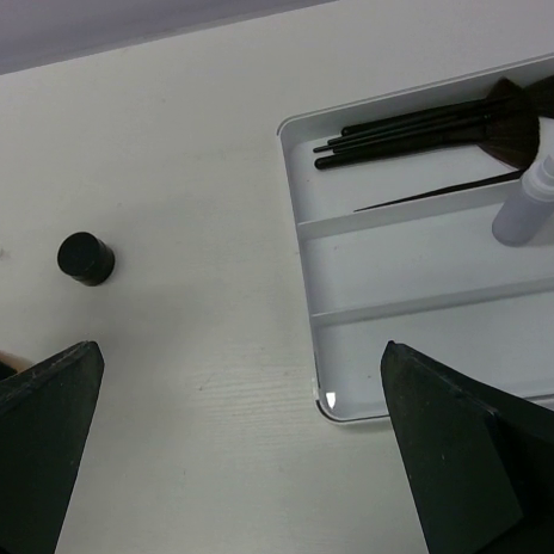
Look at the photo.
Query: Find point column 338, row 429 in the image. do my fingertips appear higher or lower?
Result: The fingertips are higher in the image.
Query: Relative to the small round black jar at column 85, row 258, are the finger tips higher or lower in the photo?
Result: In the photo, the finger tips appear lower than the small round black jar at column 85, row 258.
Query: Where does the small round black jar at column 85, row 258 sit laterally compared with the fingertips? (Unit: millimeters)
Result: It's 144 millimeters left.
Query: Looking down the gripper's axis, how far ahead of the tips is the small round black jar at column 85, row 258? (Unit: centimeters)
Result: Looks like 22.2 centimeters.
